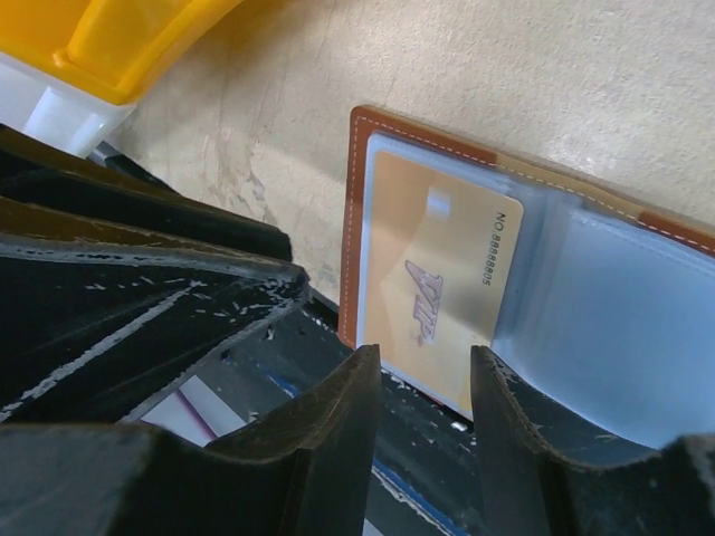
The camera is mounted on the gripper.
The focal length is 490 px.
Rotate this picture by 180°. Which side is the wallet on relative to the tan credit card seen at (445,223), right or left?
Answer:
left
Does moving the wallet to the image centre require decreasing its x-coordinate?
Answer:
yes
